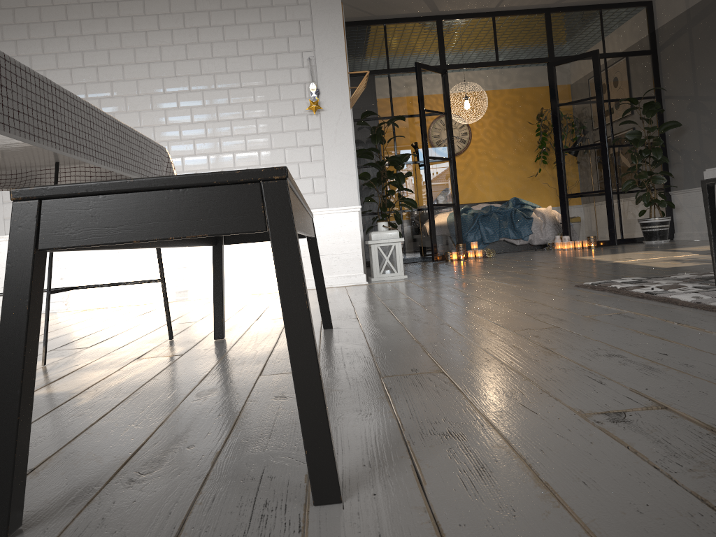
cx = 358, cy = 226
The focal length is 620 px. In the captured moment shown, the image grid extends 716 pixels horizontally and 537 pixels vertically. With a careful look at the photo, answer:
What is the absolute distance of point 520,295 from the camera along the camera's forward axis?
3.03m

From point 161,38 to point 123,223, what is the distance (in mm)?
4178

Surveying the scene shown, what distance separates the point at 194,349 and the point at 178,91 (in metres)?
2.91

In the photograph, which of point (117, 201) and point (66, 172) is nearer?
point (117, 201)

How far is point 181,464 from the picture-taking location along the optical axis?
102 centimetres

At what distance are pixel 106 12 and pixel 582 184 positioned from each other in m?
5.48

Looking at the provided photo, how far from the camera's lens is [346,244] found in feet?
15.4

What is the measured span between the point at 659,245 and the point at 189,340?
5.76m

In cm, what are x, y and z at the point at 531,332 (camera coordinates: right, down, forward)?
(55, 34, 198)

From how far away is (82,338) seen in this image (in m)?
2.83

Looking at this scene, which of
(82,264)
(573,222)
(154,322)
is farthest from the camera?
(573,222)

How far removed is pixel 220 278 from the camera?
7.81 feet

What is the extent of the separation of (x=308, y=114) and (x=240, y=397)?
3.47 m

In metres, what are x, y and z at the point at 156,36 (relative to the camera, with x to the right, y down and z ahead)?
(-1.51, -1.43, 4.64)

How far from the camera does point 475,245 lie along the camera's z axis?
716cm

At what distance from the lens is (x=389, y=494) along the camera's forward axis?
823 mm

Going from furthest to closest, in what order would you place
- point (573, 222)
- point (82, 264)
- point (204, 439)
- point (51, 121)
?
point (573, 222) > point (82, 264) > point (51, 121) > point (204, 439)

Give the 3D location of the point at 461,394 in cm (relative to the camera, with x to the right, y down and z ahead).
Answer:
(22, 35, 131)

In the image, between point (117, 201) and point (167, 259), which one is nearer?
point (117, 201)

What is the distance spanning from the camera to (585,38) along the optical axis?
7688 millimetres

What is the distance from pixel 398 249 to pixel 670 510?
420 cm

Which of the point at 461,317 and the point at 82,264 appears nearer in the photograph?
the point at 461,317

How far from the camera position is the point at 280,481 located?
0.90 m
